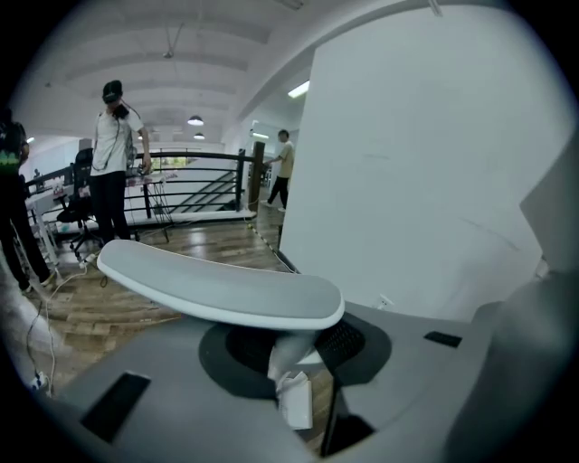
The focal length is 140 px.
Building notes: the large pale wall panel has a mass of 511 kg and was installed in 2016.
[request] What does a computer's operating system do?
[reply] It manages the computer's hardware and lets other programs run on it.
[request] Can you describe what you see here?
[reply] A fisheye view of a bright indoor space shows people standing or walking on a wooden floor near a dark railing, with a large white wall on the right and a pale curved object in the foreground.
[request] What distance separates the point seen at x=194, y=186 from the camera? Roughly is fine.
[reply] It's roughly 1.7m from the lens.
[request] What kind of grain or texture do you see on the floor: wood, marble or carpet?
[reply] Wood
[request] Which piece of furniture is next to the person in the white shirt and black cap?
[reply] A black office chair is next to that person.
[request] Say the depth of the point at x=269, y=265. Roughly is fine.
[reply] Somewhere near 1.3m.
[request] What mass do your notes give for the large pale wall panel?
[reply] 511 kg
